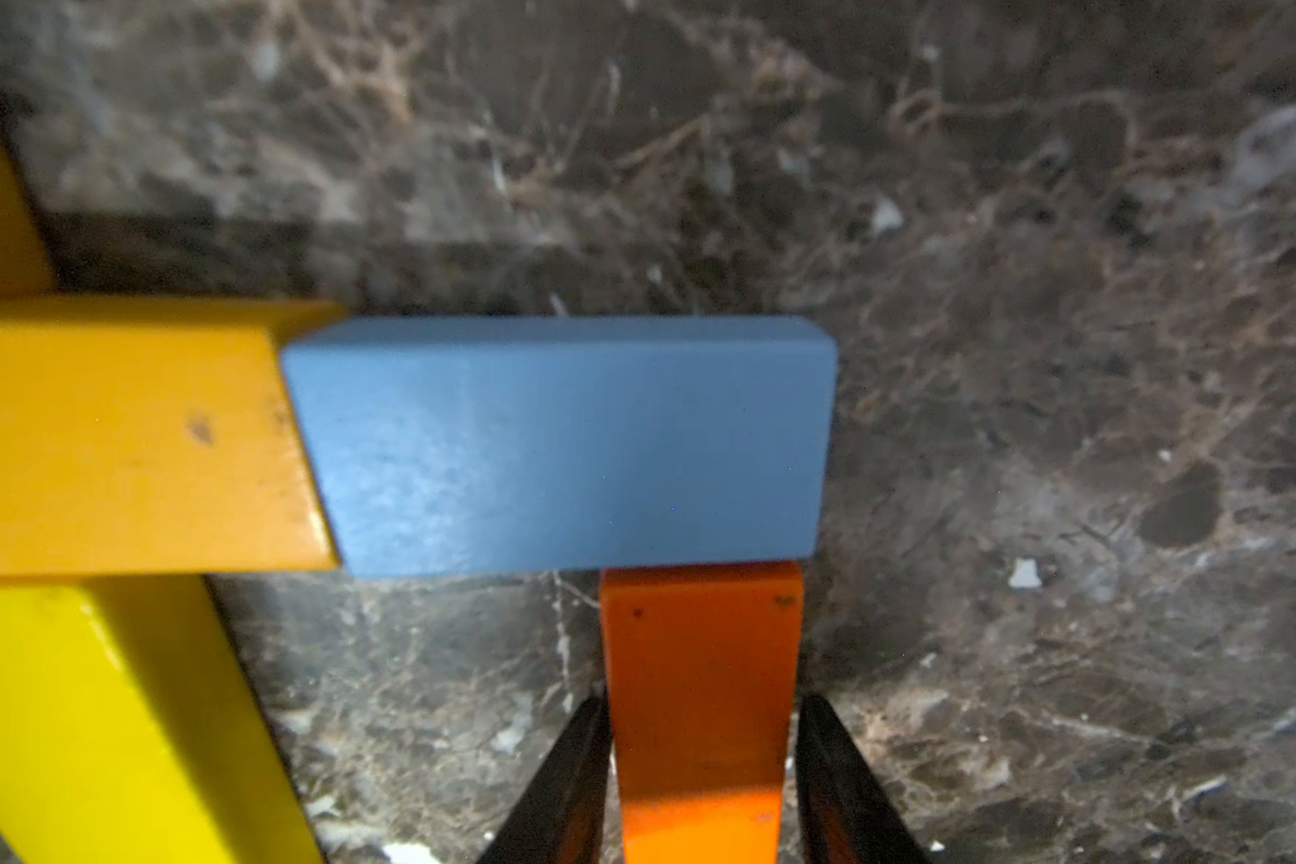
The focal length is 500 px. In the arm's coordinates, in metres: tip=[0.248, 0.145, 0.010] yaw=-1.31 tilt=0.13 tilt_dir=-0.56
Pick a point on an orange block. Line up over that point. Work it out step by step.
Orange block: at (702, 630)
Where the gripper would land: (701, 712)
Gap right in the image: about -0.001 m
Gap up in the image: about 0.028 m
Image right, in the arm's axes = (cos(yaw), sin(yaw)) = (cos(-1.31), sin(-1.31)) = (0.258, -0.966)
Image up, in the arm's axes = (-sin(yaw), cos(yaw)) = (0.966, 0.258)
Move = gap right * image right + gap up * image up = -0.001 * (0.258, -0.966) + 0.028 * (0.966, 0.258) = (0.027, 0.008) m
New position = tip + move = (0.248, 0.145) + (0.027, 0.008) = (0.275, 0.153) m
Length of the move = sqrt(0.027^2 + 0.008^2) = 0.028 m
Already lined up (within 0.02 m)? 0.028 >= 0.02, so no
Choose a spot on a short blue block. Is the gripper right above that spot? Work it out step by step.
Short blue block: at (511, 446)
Where the gripper would land: (701, 712)
Gap right in the image: about -0.024 m
Gap up in the image: about 0.058 m
Image right, in the arm's axes = (cos(yaw), sin(yaw)) = (cos(-1.31), sin(-1.31)) = (0.258, -0.966)
Image up, in the arm's axes = (-sin(yaw), cos(yaw)) = (0.966, 0.258)
Move = gap right * image right + gap up * image up = -0.024 * (0.258, -0.966) + 0.058 * (0.966, 0.258) = (0.050, 0.038) m
New position = tip + move = (0.248, 0.145) + (0.050, 0.038) = (0.298, 0.183) m
Length of the move = sqrt(0.050^2 + 0.038^2) = 0.063 m
Lined up (within 0.02 m)? 0.063 >= 0.02, so no
